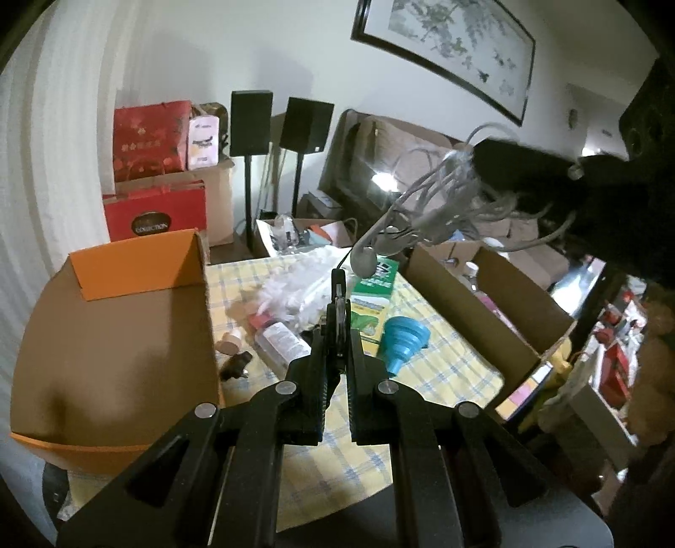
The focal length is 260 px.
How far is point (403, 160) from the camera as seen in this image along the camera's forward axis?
40.66 inches

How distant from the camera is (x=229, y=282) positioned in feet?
1.314

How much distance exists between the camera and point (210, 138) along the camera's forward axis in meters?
0.635

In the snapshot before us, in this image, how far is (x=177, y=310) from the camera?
0.323 meters

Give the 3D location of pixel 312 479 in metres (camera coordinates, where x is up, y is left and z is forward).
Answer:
(-0.195, 0.021, 0.186)

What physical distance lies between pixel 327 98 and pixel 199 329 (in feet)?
3.741

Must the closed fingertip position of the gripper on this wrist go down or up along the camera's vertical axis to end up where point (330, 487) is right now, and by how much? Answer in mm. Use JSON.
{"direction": "down", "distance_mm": 166}

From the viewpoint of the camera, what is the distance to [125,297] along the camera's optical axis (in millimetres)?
314

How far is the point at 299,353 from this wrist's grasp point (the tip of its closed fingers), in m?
0.162

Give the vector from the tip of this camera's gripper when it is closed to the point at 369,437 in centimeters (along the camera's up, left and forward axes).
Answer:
(-1.4, -1.0, -6.6)

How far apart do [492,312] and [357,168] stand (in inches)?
36.71

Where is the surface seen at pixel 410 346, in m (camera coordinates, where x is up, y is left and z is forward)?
(-0.094, -0.096, 0.310)

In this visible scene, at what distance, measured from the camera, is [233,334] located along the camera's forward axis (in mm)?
298

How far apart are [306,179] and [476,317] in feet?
3.485

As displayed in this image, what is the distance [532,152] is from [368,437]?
0.348ft

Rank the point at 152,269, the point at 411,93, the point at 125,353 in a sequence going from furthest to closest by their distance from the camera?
1. the point at 411,93
2. the point at 152,269
3. the point at 125,353

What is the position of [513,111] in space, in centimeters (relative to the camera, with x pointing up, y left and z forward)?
(135.9, -151.4, 150.7)

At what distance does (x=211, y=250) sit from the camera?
2.546 ft

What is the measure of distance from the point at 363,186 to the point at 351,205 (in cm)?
13.1

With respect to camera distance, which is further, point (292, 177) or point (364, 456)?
point (292, 177)

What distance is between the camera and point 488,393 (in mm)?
293

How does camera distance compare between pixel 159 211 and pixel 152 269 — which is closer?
pixel 152 269

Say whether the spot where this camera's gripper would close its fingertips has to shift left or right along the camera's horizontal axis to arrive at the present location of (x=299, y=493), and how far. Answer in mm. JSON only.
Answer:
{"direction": "left", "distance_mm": 32}

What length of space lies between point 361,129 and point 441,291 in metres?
0.911

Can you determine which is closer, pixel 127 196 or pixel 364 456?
pixel 364 456

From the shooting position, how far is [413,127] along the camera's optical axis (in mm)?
1118

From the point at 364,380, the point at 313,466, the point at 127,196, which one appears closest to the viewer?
the point at 364,380
